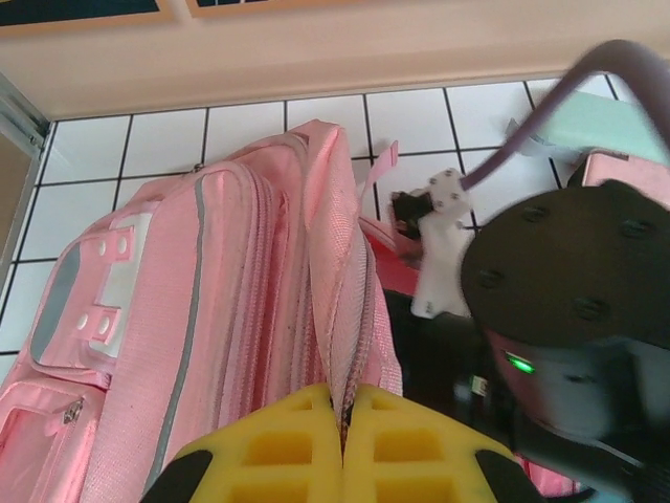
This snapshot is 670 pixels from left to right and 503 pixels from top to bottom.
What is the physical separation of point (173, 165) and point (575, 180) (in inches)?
17.49

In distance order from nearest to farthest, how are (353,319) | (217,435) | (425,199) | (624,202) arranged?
(217,435) < (353,319) < (624,202) < (425,199)

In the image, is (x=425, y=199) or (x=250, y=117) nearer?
(x=425, y=199)

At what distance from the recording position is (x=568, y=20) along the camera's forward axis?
1.549ft

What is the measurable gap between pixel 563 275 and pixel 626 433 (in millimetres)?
58

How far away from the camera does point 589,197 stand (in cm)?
12.1

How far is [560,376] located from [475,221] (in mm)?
349

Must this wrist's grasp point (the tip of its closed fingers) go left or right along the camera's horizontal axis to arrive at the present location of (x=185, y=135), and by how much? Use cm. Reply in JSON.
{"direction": "left", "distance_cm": 18.4}

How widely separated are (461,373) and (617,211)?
0.098 metres

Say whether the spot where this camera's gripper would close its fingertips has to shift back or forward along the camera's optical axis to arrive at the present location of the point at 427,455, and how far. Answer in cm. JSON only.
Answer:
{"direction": "back", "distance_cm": 2.3}

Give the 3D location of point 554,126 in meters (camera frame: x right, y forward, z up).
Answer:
(0.232, 0.431, 0.134)

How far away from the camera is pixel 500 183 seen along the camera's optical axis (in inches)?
17.94

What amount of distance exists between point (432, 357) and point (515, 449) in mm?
49

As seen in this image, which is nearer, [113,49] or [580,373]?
[580,373]

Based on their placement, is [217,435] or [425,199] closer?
[217,435]

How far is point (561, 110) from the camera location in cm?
44.0

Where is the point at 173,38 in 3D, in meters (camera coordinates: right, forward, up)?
(-0.181, 0.466, 0.245)

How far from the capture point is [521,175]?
0.458m

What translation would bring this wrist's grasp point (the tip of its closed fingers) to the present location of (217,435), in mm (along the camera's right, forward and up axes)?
(-21, -25, 4)

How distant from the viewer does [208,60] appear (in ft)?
1.617

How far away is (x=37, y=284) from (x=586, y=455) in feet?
1.649

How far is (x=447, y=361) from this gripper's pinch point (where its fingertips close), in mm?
109

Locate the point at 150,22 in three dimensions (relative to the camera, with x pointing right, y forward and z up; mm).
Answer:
(-199, 447, 252)

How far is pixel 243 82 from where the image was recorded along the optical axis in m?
0.522

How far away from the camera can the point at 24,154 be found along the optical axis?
1.712 ft

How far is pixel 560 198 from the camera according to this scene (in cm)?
12.6

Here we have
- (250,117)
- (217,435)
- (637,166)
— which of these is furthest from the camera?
(250,117)
